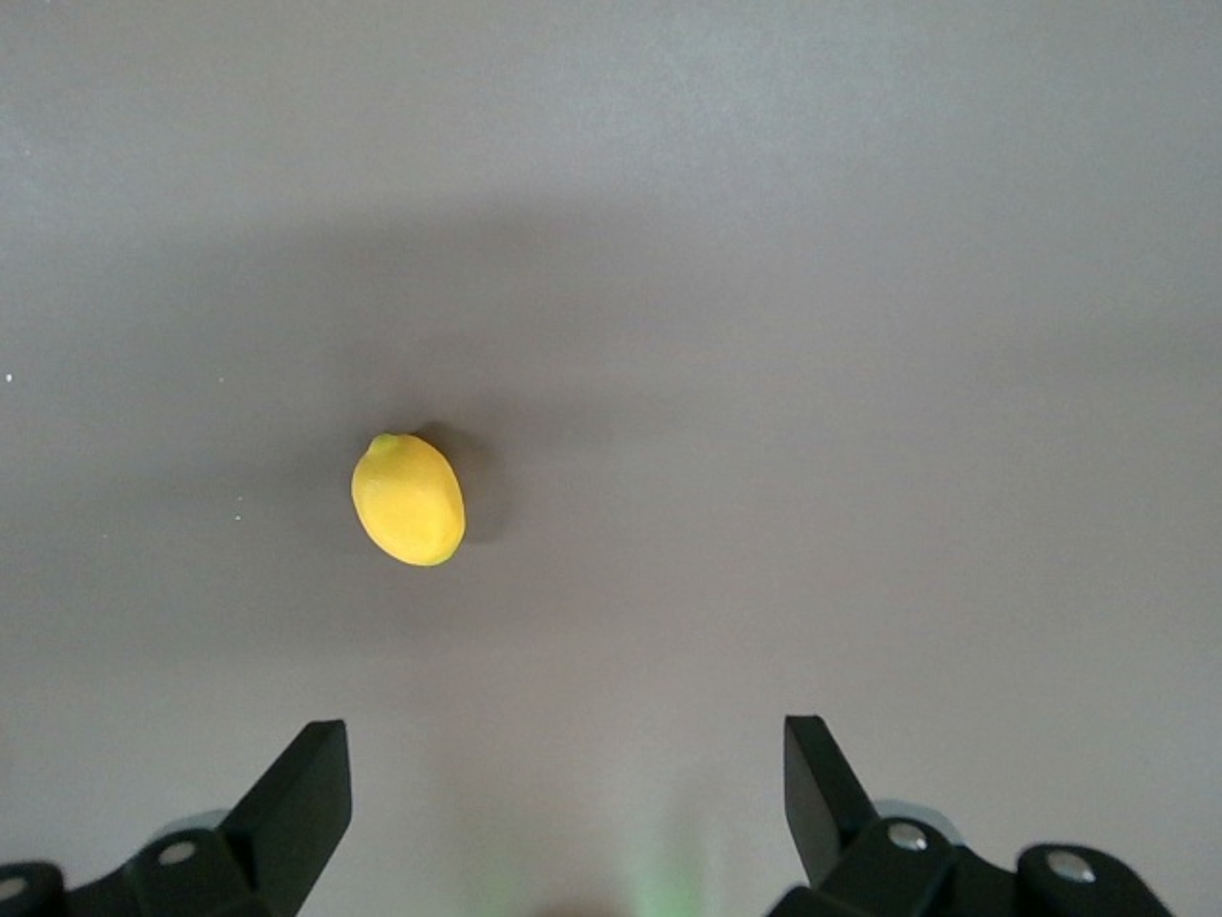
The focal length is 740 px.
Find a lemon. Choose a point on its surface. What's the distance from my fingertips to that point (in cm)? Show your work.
Where the fingertips would meet: pixel (567, 730), depth ≈ 16.4 cm
Lemon: pixel (405, 486), depth ≈ 44.8 cm
Ahead = object depth − fingertip depth = 44.8 − 16.4 = 28.4 cm
Right of the fingertips ≈ -11.6 cm
Down from the fingertips ≈ -4.5 cm
Total distance = √(ahead² + right² + down²) = √(28.4² + (-11.6)² + (-4.5)²) = 31.0 cm
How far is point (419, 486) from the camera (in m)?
0.45
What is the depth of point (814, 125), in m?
0.42
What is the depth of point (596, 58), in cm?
40.9
